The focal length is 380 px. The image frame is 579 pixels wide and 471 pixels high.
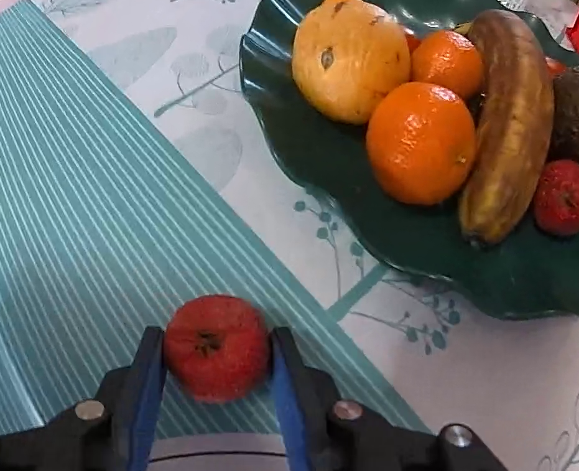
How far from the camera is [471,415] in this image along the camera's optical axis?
12.0 cm

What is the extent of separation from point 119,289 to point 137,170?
0.187ft

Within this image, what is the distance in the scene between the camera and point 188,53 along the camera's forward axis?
0.651ft

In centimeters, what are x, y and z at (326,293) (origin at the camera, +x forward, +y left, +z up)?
(13.9, -1.4, -2.1)

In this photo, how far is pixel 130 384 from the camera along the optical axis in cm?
8.4

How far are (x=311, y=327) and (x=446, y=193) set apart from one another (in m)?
0.07

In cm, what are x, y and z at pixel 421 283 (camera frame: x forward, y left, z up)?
(14.3, -5.3, -1.8)

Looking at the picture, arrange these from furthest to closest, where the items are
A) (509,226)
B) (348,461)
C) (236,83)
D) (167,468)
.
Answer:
(236,83) → (509,226) → (167,468) → (348,461)

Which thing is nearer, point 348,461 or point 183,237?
point 348,461

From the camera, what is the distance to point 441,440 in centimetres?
7.3

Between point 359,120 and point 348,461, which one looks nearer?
point 348,461

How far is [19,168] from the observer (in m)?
0.16

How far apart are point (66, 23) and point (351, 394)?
1.002ft

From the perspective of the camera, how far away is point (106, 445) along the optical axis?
6.6 cm

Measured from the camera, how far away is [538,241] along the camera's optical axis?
145 millimetres

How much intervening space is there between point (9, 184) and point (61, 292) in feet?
0.25

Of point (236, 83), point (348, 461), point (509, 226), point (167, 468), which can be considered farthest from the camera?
point (236, 83)

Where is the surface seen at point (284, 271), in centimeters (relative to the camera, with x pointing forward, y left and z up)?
(14.2, 0.2, -1.3)

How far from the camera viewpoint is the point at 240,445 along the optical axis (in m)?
0.11

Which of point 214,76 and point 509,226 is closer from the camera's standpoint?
point 509,226

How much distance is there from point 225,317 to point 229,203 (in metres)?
0.06

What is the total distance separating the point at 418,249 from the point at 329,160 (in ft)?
0.16

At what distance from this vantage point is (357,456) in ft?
0.22
